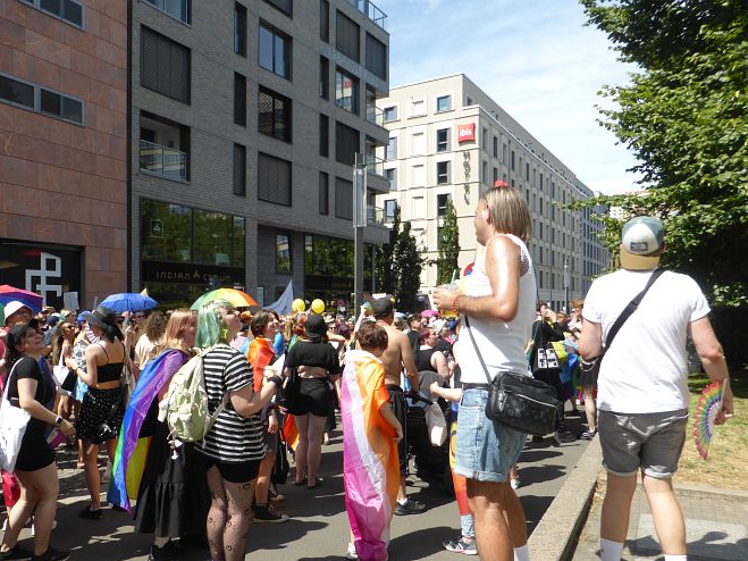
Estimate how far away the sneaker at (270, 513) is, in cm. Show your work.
Edges: (253, 515), (288, 516)
Physical size across the view: about 28.1 cm
Size in pixels = sqrt((288 - 253)^2 + (516 - 515)^2) = 35 px
Focal length: about 580 px
Depth = focal length * physical size / size in pixels = 580 * 28.1 / 35 = 465.7 cm
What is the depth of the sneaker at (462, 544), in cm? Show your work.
Edges: (443, 543), (477, 549)
Physical size across the view: about 24.0 cm
Size in pixels = sqrt((477 - 443)^2 + (549 - 543)^2) = 35 px
Depth = focal length * physical size / size in pixels = 580 * 24.0 / 35 = 397.7 cm
